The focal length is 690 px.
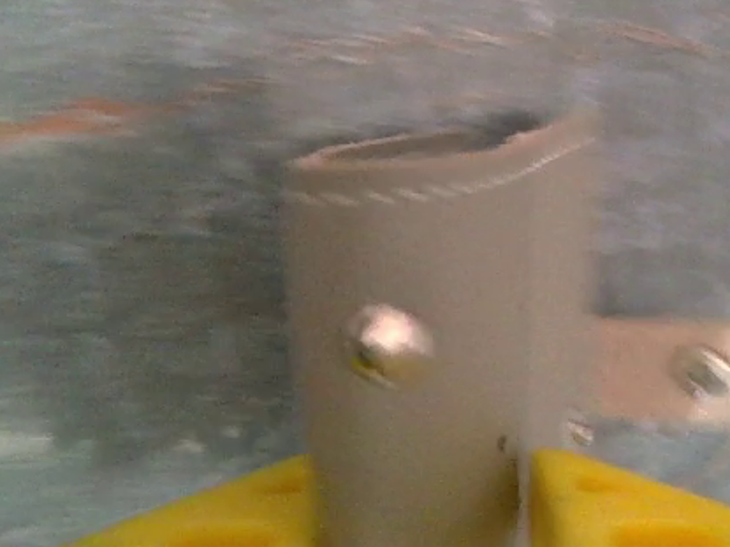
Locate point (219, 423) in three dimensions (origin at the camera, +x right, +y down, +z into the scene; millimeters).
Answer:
(-25, 26, 126)

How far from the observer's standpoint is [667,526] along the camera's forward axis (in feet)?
0.23

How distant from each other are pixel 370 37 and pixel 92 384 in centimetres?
7.4

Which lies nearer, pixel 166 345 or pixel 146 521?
pixel 146 521

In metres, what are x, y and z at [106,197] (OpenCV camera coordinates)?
(-0.041, -0.012, 0.113)

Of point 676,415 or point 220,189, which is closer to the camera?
point 220,189

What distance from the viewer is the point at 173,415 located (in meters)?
0.12

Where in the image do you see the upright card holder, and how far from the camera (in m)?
[437,282], 0.065 m

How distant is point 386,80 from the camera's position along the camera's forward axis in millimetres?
120

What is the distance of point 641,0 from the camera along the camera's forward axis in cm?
12.9

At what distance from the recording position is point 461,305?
67 millimetres

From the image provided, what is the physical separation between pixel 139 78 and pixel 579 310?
0.305 ft

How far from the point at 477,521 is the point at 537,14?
0.09 metres

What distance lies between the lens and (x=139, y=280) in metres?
0.12

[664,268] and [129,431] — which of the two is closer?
[129,431]

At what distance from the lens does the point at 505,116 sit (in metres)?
0.13

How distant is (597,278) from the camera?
14.0 cm

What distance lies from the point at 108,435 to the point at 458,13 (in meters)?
0.10
